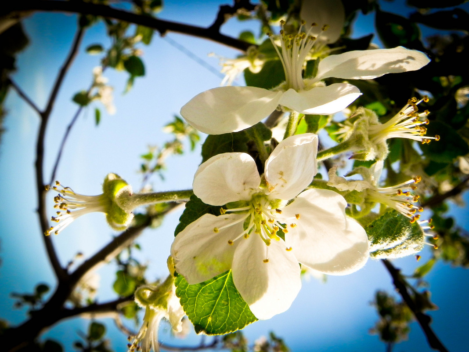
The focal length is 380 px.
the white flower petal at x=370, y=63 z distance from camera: 3.3 in
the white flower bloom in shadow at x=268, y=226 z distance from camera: 3.5 in
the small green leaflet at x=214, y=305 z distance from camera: 3.4 in
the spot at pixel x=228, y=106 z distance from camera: 3.2 in
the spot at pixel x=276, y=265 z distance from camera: 3.3 in
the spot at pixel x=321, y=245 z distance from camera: 3.2 in
